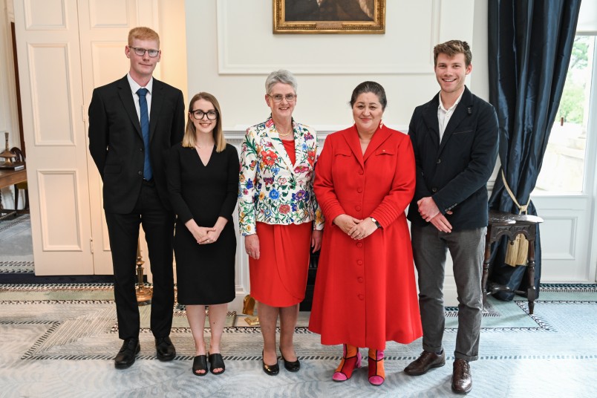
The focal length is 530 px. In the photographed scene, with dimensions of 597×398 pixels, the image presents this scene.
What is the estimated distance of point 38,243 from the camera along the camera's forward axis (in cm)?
409

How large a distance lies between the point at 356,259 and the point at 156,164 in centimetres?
107

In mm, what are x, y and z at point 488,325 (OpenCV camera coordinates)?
(1155, 771, 3197)

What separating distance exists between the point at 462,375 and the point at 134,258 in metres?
1.70

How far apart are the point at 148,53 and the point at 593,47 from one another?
307cm

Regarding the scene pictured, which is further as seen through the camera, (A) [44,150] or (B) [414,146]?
(A) [44,150]

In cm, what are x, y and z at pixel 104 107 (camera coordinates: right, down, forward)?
(-92, -44, 250)

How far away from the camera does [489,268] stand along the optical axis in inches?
147

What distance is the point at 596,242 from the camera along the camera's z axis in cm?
388

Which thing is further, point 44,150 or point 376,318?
point 44,150

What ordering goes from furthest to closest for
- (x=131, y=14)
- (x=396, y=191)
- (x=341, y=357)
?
(x=131, y=14)
(x=341, y=357)
(x=396, y=191)

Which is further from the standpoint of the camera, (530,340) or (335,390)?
(530,340)

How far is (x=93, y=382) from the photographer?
2.52 meters

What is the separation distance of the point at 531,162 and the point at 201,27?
7.69 ft

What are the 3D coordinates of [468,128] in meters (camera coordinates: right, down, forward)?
(0.74, -0.31, 2.29)

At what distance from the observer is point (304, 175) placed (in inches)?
95.8

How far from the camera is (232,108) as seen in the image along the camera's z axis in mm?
3312

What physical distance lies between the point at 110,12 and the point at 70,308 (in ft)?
6.89

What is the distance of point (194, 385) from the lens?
2.50 meters

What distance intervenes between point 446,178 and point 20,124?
5992mm

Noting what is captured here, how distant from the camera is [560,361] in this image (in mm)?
2740

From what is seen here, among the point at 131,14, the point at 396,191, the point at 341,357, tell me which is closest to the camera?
the point at 396,191

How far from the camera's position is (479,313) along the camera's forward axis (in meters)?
2.43
